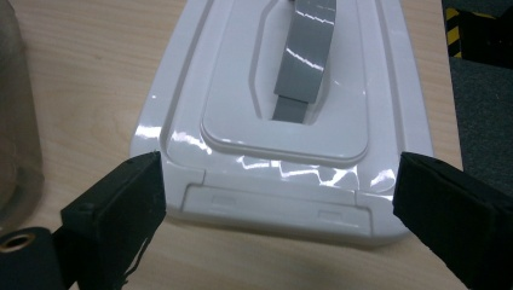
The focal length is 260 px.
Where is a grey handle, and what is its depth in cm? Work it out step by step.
Location: (306, 48)
Opposite edges: (283, 55), (324, 64)
Apparent size = √((324 - 283)² + (64 - 55)²) = 42 px
Real size ≈ 2.3 cm
Depth = focal length × real size / apparent size = 260 × 2.3 / 42 = 14.2 cm
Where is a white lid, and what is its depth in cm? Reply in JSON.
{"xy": [272, 157], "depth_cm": 14.7}
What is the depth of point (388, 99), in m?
0.167
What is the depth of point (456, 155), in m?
0.160
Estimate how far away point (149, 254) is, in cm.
12.8
